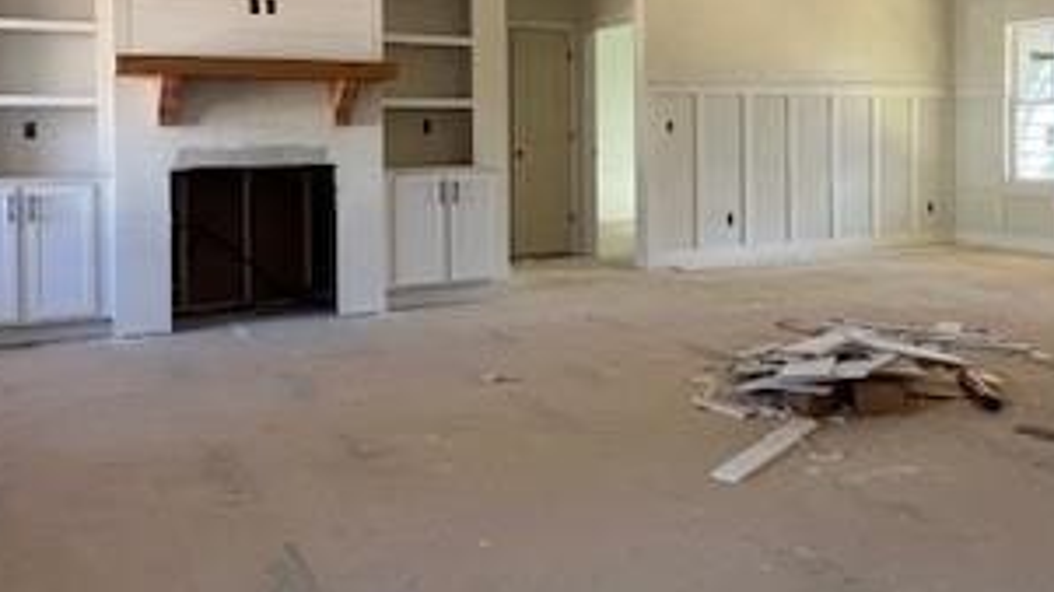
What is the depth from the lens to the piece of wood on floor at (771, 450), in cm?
351.2
